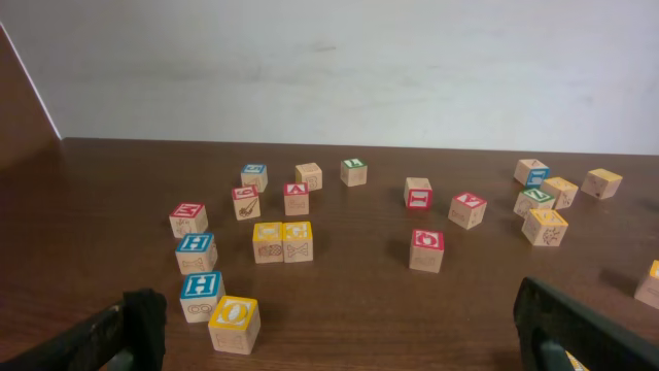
2in wide hole, the yellow block at 234,310 pass or not Yes
distance from camera to the yellow block at 234,310, in inches? Roughly is fine. Digits only. 10
